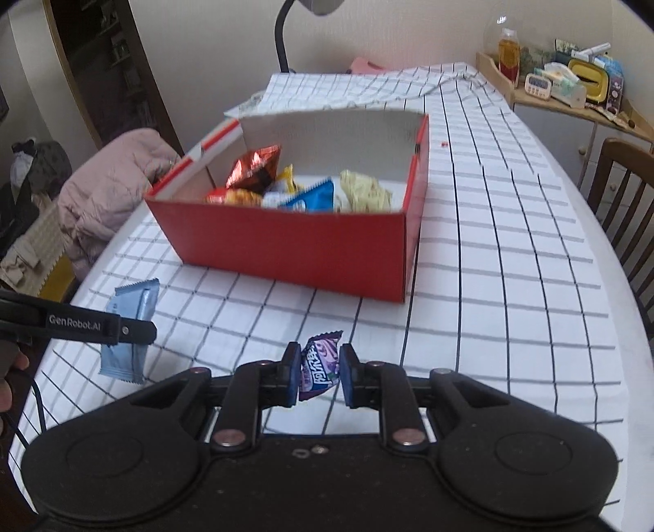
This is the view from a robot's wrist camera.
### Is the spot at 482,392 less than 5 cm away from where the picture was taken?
no

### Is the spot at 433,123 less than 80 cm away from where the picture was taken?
yes

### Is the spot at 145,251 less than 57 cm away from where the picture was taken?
yes

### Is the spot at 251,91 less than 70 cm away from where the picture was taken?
no

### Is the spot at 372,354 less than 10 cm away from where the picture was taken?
no

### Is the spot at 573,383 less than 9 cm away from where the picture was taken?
no

